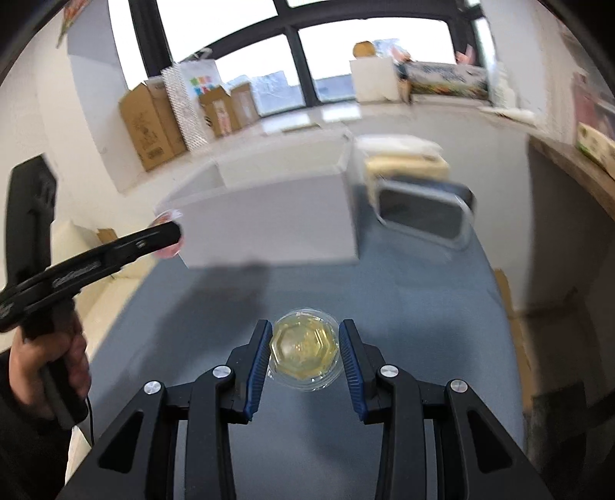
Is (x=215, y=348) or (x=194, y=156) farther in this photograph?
(x=194, y=156)

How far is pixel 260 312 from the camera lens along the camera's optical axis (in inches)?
10.35

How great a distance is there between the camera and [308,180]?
228 mm

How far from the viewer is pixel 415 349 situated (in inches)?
7.28

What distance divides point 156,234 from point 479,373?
0.288 meters

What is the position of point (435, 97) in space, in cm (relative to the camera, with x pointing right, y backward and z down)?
(42.6, -52.7, -54.6)

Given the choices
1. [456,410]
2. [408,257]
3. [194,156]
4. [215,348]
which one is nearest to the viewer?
[456,410]

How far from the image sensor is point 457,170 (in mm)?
427

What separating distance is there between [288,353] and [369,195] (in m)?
0.311

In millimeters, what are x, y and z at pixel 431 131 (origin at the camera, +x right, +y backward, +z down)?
(276, -391, -288)

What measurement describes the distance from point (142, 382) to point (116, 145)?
0.999 metres

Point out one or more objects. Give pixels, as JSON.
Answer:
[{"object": "clear yellow jelly cup", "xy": [303, 348]}]

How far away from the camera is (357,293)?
250mm

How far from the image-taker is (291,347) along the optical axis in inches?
4.34

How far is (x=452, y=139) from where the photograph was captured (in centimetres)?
38.6

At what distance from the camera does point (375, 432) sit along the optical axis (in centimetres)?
14.2

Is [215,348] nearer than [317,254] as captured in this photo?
Yes

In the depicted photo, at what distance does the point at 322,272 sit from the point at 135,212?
2.963ft
